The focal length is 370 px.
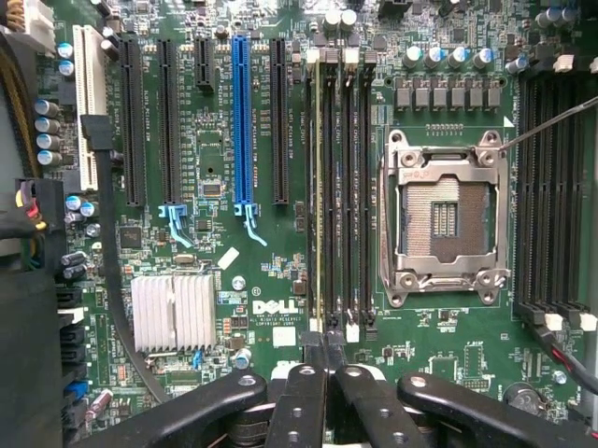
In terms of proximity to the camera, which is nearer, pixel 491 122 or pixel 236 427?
pixel 236 427

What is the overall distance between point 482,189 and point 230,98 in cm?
15.6

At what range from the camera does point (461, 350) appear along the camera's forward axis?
22.5 centimetres

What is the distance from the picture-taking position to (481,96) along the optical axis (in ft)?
0.681

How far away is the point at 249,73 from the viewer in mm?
204

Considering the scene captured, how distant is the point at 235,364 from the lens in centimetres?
21.9

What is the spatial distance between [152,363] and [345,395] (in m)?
0.159

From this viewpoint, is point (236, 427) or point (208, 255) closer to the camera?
point (236, 427)

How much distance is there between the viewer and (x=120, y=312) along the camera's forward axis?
21.2cm

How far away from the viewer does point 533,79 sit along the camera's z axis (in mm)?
208

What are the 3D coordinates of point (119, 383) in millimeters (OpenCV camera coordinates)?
(-108, 93, 219)

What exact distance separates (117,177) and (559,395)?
0.302m

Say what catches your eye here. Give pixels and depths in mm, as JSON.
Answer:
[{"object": "ram", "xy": [320, 187], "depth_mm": 213}, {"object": "motherboard", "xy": [281, 290], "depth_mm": 218}, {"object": "empty processor socket", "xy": [448, 219], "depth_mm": 216}]

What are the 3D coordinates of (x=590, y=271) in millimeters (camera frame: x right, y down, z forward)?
(178, 26, 221)

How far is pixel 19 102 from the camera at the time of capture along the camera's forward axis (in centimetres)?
19.3

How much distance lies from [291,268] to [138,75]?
139mm

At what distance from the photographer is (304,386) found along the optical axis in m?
0.097
